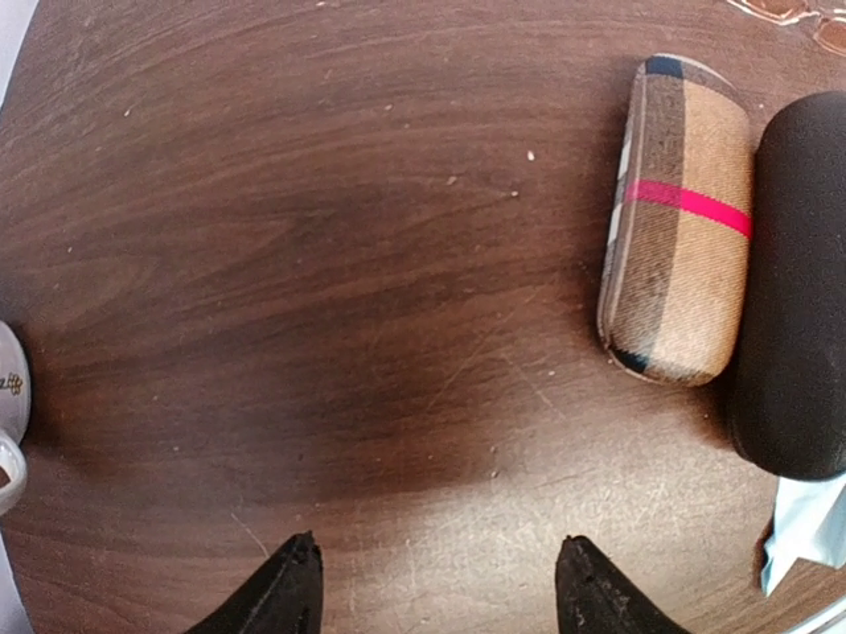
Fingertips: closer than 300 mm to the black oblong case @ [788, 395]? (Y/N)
Y

